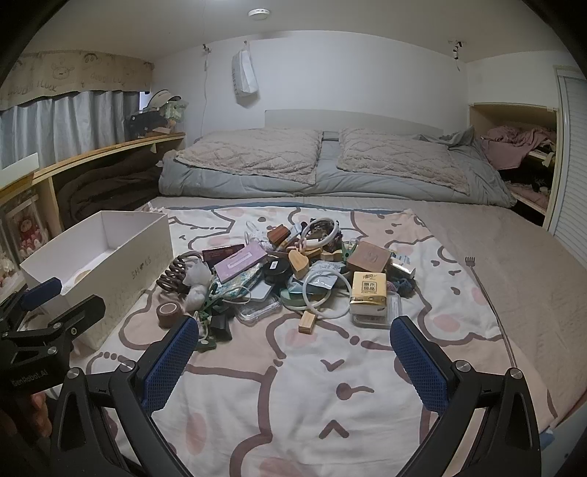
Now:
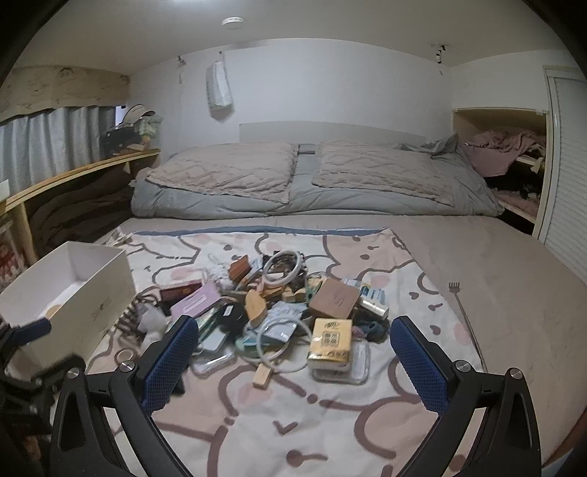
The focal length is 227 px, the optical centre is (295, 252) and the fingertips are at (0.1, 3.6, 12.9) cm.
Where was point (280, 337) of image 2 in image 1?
[324, 286]
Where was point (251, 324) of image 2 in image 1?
[297, 276]
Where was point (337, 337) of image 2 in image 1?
[375, 285]
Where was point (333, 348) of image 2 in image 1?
[372, 294]
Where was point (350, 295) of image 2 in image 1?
[383, 254]
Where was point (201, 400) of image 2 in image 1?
[249, 344]
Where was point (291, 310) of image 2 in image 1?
[331, 266]
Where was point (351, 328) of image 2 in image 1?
[385, 280]
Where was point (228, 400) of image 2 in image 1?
[276, 343]
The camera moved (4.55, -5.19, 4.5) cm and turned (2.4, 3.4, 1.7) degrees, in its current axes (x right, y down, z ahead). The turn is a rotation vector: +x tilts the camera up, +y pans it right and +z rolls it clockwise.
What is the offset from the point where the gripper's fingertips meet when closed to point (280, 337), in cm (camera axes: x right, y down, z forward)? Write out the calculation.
In image 1: (324, 286)
Lens distortion: too large to triangulate
Depth by eye ≈ 29.2 cm
Right of the camera ≈ -2.0 cm
Down from the camera ≈ 11.5 cm
From the fingertips = (right, down, depth) - fingertips = (-2.0, 11.5, 29.2) - (0.1, 3.6, 12.9) = (-2.1, 7.9, 16.3) cm
Between the fingers? no
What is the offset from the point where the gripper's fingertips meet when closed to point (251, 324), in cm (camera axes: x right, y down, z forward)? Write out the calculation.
In image 1: (297, 276)
Lens distortion: too large to triangulate
Depth by eye ≈ 30.9 cm
Right of the camera ≈ -6.2 cm
Down from the camera ≈ 10.3 cm
From the fingertips = (right, down, depth) - fingertips = (-6.2, 10.3, 30.9) - (0.1, 3.6, 12.9) = (-6.3, 6.7, 18.0) cm
Between the fingers? no
